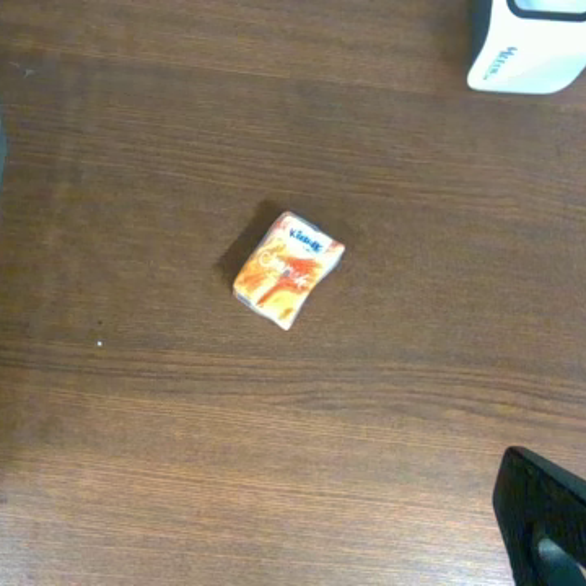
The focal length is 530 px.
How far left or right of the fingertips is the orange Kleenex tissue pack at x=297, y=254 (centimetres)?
In the left-right direction, the orange Kleenex tissue pack at x=297, y=254 is displaced from the claw by 4.4 cm to the right.
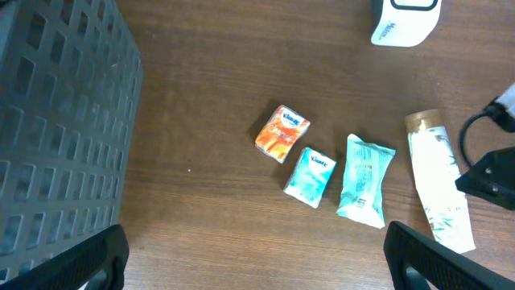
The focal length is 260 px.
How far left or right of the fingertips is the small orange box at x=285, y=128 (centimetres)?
In the left-right direction, the small orange box at x=285, y=128 is displaced from the claw by 4.0 cm to the right.
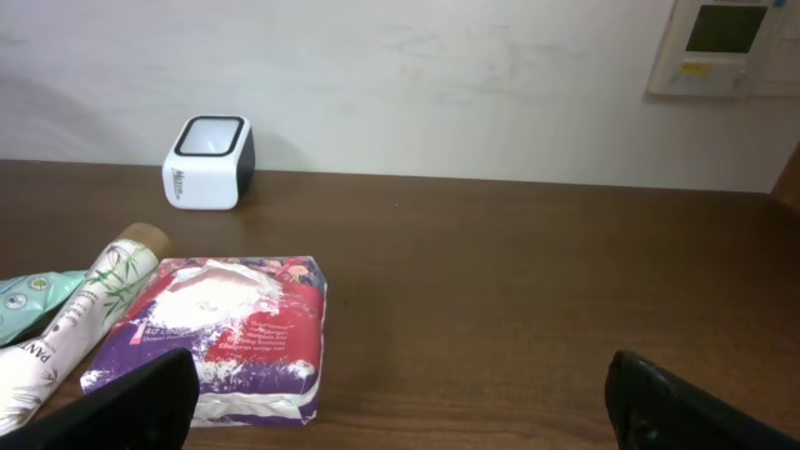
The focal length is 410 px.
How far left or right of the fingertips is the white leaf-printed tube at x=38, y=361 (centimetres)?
In the left-right direction, the white leaf-printed tube at x=38, y=361 is displaced from the claw by 23.0 cm to the left.
